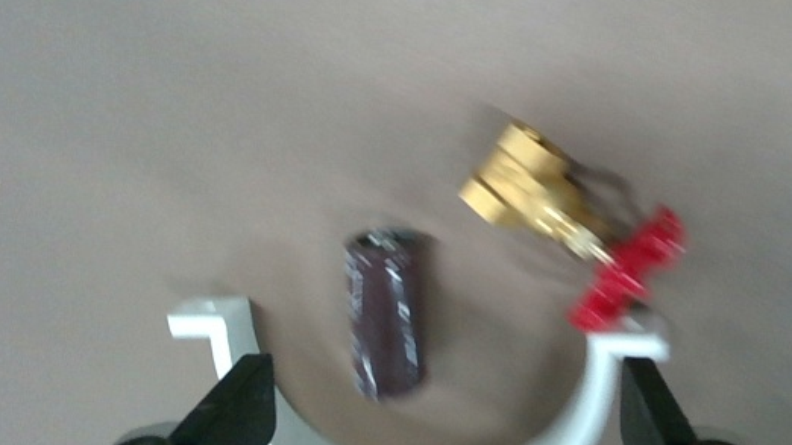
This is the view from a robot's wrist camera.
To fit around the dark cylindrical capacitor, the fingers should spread 3 cm.
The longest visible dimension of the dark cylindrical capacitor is 7 cm.
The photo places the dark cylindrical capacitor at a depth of 22 cm.
